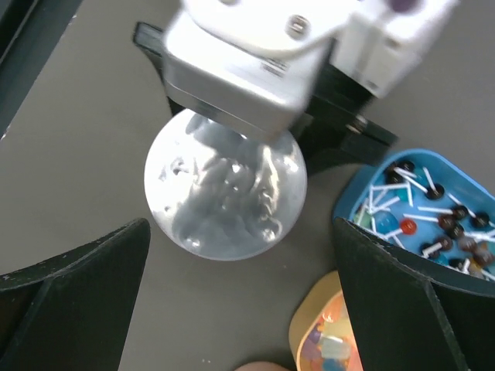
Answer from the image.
Relative to the gripper, is the blue tray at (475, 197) on the left? (Y/N)
N.
